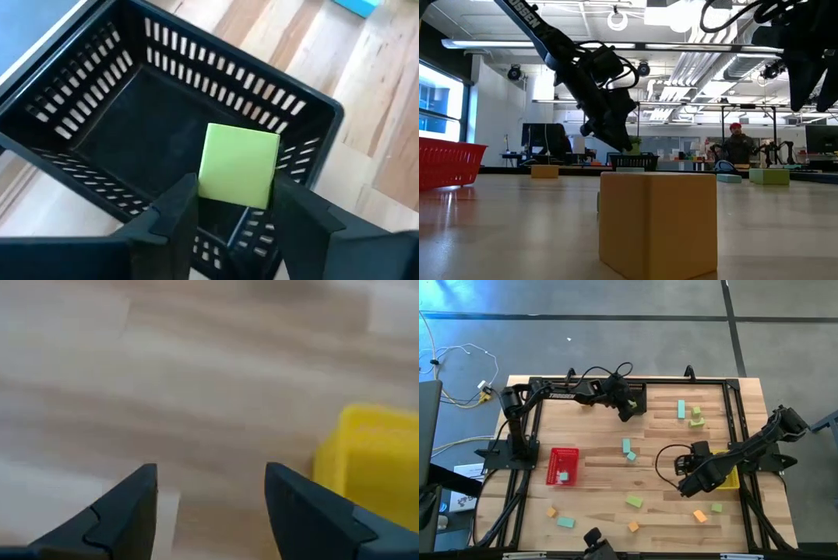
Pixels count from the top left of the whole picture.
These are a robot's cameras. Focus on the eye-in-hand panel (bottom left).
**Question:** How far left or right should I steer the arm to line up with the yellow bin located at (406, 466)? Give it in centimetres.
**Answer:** 13.9 centimetres to the right, approximately.

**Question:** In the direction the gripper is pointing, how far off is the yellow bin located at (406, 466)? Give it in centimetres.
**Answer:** I'd say 10.3 centimetres.

